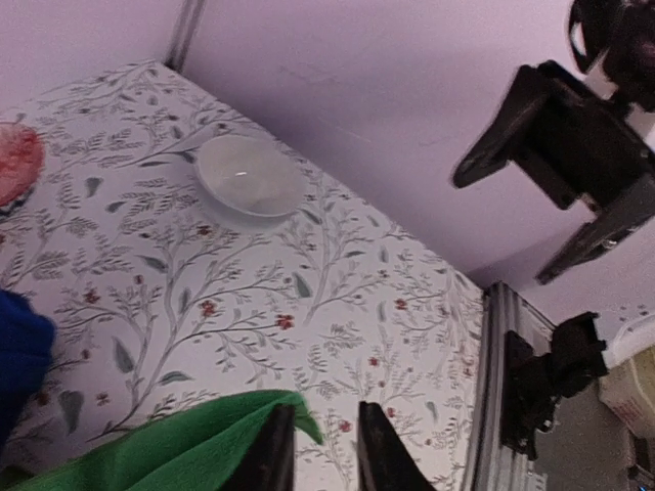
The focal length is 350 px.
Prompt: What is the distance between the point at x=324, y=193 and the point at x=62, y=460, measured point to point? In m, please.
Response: Looks like 0.433 meters.

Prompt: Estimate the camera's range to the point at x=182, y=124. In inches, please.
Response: Maybe 17.2 inches.

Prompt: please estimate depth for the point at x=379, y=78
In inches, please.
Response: 18.6 inches from the camera.

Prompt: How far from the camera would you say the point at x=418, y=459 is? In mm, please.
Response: 294 millimeters or so.

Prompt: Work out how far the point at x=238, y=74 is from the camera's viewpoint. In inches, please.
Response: 21.5 inches, roughly.

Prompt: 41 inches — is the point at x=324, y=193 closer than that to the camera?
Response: Yes

